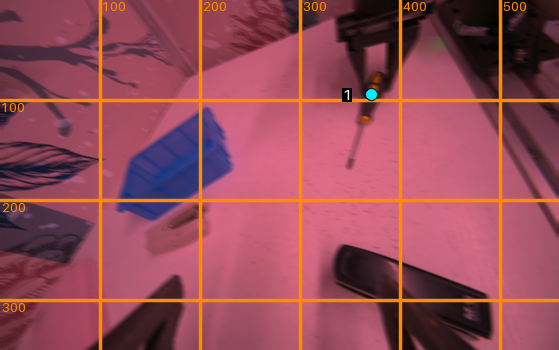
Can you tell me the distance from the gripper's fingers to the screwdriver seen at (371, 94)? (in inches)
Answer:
11.1
